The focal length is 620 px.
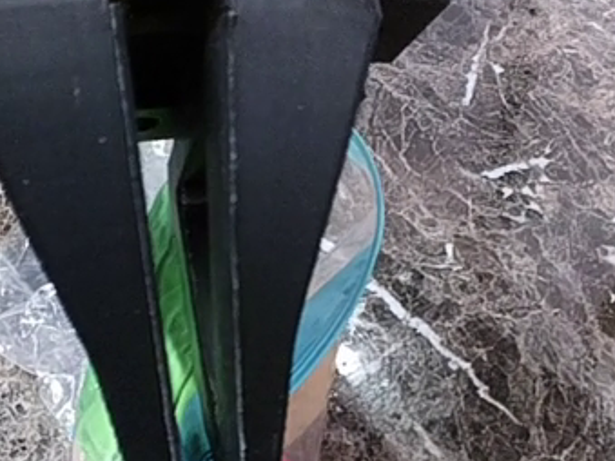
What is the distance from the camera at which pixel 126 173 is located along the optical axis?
0.213ft

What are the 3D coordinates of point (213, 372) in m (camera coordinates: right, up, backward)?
(-0.013, -0.020, -0.086)

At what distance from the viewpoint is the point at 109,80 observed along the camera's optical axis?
0.063 meters

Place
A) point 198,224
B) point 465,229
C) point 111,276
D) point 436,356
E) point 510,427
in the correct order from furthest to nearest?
point 465,229 → point 436,356 → point 510,427 → point 198,224 → point 111,276

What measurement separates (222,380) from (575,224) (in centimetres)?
25.8

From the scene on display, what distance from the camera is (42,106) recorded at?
0.199 ft

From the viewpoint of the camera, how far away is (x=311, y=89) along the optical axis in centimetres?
7.1

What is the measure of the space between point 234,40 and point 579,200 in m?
0.275

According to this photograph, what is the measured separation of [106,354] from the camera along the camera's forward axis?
0.225ft

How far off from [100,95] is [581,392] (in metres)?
0.240

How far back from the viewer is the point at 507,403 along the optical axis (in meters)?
0.243

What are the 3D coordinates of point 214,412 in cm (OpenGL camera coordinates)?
(-1.3, -2.6, -8.6)

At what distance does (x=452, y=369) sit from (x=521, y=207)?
0.311ft

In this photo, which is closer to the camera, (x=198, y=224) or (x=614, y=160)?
(x=198, y=224)

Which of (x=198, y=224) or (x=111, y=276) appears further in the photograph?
(x=198, y=224)

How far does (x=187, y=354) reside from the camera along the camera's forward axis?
0.307 feet

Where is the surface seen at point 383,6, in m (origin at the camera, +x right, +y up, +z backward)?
(0.013, 0.036, -0.097)

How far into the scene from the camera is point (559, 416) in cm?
23.6

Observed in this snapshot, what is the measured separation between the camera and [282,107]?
0.070 m

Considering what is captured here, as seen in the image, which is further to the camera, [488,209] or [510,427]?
[488,209]

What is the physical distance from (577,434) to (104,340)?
0.223m

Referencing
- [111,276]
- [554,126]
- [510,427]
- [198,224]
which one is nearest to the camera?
[111,276]

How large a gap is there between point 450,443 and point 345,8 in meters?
0.206
